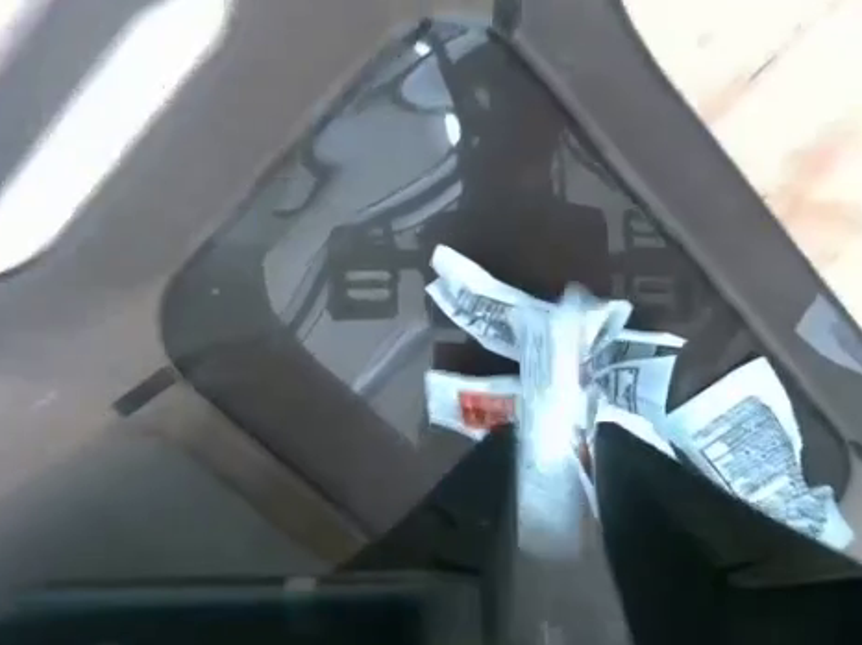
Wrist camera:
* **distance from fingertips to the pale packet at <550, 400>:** 0.7 inches.
